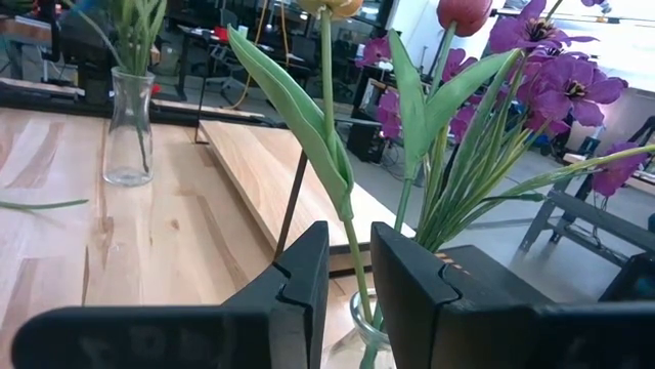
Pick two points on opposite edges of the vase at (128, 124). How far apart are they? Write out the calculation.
Real span ≈ 14.2 cm
Endpoints: (127, 186), (129, 74)
Span in the image = √((129 - 127)² + (186 - 74)²) = 112 px
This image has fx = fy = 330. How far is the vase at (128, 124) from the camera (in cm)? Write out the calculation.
Distance = focal length · real span / span in the image = 330 · 14.2 / 112 = 41.8 cm
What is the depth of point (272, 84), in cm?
15.9
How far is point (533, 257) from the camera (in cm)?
250.3
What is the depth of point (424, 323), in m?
0.06
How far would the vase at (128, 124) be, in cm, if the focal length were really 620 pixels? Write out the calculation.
Distance = focal length · real span / span in the image = 620 · 14.2 / 112 = 78.6 cm
